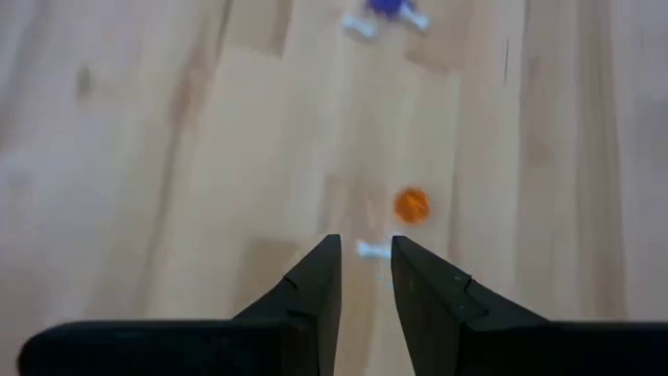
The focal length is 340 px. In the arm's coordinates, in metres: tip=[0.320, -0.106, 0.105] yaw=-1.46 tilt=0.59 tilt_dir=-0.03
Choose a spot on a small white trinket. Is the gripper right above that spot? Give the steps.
Small white trinket: pixel (371, 249)
Going straight down, the gripper lands at: (336, 261)
Gap right in the picture ≈ 0.022 m
Gap up in the picture ≈ 0.008 m
Picture right, in the arm's axes = (cos(yaw), sin(yaw)) = (cos(-1.46), sin(-1.46)) = (0.111, -0.994)
Picture up, in the arm's axes = (-sin(yaw), cos(yaw)) = (0.994, 0.111)
Move = gap right * picture right + gap up * picture up = 0.022 * (0.111, -0.994) + 0.008 * (0.994, 0.111) = (0.010, -0.021) m
Goal = tip + move = (0.320, -0.106) + (0.010, -0.021) = (0.330, -0.127) m
Length of the move = sqrt(0.010^2 + (-0.021)^2) = 0.023 m
Lined up (within 0.02 m)? 0.023 >= 0.02, so no
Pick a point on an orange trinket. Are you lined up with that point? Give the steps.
Orange trinket: pixel (412, 205)
Going straight down, the gripper lands at: (336, 261)
Gap right in the picture ≈ 0.049 m
Gap up in the picture ≈ 0.036 m
Picture right, in the arm's axes = (cos(yaw), sin(yaw)) = (cos(-1.46), sin(-1.46)) = (0.111, -0.994)
Picture up, in the arm's axes = (-sin(yaw), cos(yaw)) = (0.994, 0.111)
Move = gap right * picture right + gap up * picture up = 0.049 * (0.111, -0.994) + 0.036 * (0.994, 0.111) = (0.041, -0.045) m
Goal = tip + move = (0.320, -0.106) + (0.041, -0.045) = (0.361, -0.151) m
Length of the move = sqrt(0.041^2 + (-0.045)^2) = 0.061 m
Lined up (within 0.02 m)? 0.061 >= 0.02, so no
